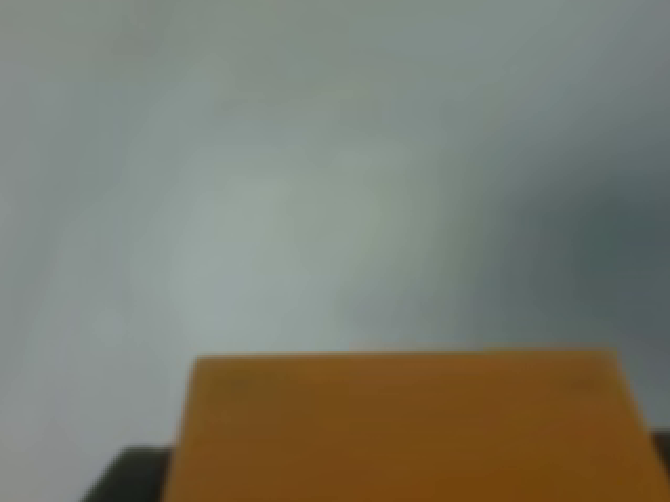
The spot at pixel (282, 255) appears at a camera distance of 26.6 cm.
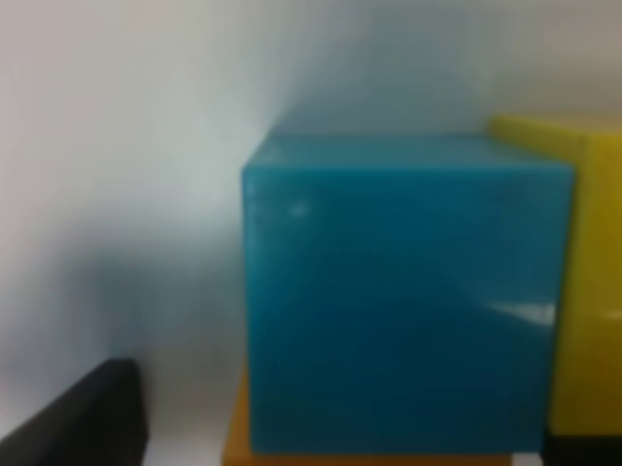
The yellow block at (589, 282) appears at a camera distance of 7.2 cm.
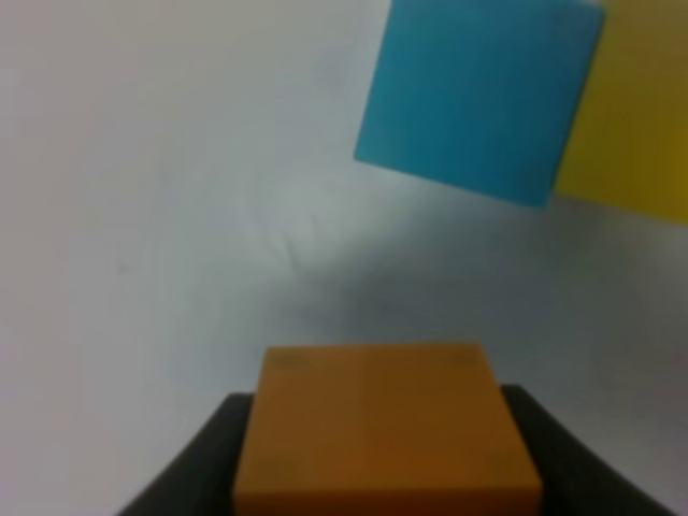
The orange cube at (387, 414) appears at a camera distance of 10.3 cm.
